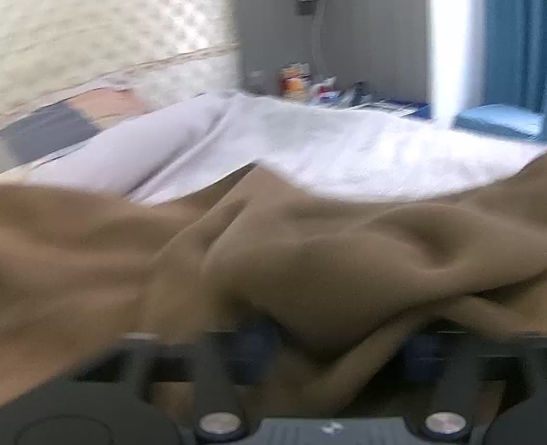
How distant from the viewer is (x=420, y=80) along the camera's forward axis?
43.97 inches

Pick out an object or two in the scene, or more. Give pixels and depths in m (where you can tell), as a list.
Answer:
- padded headboard (43, 29): 0.686 m
- brown cloth (339, 263)
- cluttered nightstand (307, 84): 1.225 m

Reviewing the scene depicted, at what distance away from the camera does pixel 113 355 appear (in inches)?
3.29

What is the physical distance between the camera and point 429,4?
1.003m

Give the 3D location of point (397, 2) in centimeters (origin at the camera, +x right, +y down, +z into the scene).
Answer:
(37.4, -71.6, 105.8)

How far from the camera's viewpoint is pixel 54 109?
2.124ft

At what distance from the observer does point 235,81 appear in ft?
3.682

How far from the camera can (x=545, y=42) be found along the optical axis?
4.067 feet

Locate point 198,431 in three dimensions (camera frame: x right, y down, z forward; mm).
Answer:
(-14, 35, 58)

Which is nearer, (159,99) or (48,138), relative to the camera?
(48,138)

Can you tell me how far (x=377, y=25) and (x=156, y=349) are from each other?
1.303 m

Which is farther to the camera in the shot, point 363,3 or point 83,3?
point 363,3

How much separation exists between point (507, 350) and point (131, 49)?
100.4 centimetres

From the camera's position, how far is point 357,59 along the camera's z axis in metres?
1.228

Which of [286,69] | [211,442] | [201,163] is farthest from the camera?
[286,69]

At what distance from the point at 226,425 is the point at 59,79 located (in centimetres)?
91.3

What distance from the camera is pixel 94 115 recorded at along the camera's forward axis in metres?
0.677

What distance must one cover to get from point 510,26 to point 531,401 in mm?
1872
